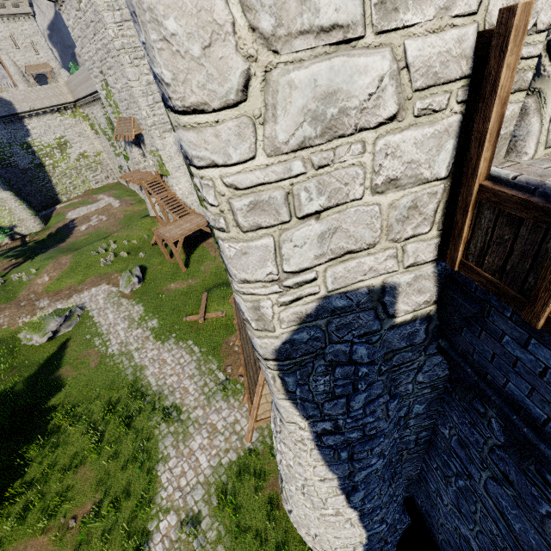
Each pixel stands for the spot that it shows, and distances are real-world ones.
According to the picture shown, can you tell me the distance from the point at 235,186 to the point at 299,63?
1.01m

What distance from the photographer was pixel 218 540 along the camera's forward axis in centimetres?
934

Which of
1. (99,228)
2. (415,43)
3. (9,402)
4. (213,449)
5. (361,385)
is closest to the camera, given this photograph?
(415,43)

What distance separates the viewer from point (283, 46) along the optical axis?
76.4 inches

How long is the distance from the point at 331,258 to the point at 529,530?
17.9 ft

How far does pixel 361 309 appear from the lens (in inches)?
143

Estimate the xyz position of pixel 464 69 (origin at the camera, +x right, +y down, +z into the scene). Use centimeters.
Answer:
(157, -171, 229)

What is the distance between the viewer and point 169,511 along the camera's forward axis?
33.6 ft

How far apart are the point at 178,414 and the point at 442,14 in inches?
605

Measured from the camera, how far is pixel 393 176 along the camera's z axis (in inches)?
105

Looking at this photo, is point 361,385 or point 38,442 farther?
point 38,442

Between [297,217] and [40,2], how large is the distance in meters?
130

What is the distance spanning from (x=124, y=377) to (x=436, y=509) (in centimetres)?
1540

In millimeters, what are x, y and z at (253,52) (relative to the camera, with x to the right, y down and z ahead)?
(-153, -1557, 1920)

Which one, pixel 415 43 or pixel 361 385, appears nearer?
pixel 415 43

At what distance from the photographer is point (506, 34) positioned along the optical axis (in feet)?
6.39

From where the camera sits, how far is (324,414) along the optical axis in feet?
15.1

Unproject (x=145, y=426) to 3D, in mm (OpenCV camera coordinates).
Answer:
(-6166, 7190, 13109)

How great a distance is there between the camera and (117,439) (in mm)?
12867

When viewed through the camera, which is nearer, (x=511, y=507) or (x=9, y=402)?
(x=511, y=507)

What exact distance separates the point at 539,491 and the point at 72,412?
1837 centimetres

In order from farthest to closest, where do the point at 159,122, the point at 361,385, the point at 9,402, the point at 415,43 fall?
the point at 159,122, the point at 9,402, the point at 361,385, the point at 415,43

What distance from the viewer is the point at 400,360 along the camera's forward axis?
14.8 feet
